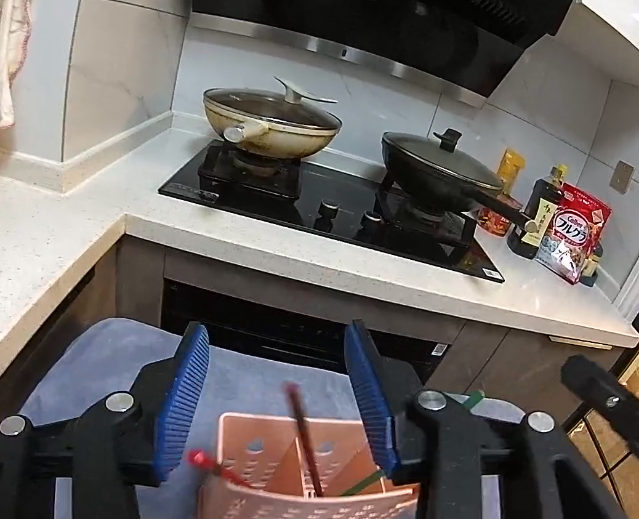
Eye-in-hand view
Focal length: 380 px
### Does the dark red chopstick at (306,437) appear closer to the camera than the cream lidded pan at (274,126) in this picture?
Yes

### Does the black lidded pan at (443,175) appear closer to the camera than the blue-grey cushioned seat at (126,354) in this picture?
No

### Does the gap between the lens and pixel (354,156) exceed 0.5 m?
Yes

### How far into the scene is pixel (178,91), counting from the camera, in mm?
1020

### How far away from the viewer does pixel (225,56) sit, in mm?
972

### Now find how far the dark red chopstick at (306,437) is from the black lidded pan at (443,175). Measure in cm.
63.3

